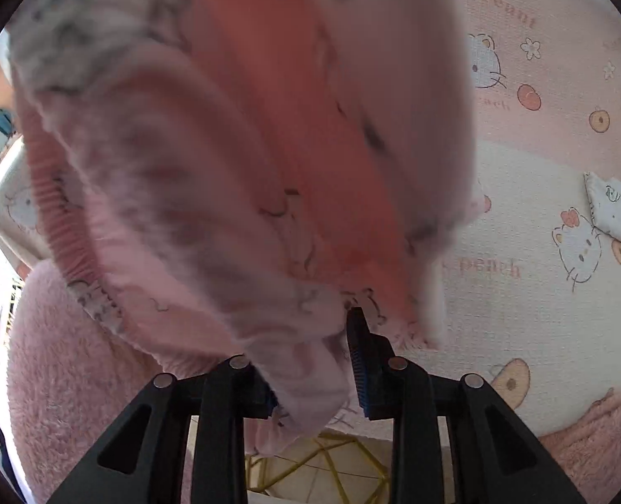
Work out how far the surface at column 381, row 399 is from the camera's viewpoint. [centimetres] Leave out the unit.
6.7

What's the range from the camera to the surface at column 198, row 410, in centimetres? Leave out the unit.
6.7

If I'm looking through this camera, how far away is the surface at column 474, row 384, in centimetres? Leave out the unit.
6.3

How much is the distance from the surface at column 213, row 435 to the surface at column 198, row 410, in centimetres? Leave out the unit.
2.2

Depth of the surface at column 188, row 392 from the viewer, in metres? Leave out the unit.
0.069

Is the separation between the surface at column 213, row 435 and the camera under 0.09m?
yes

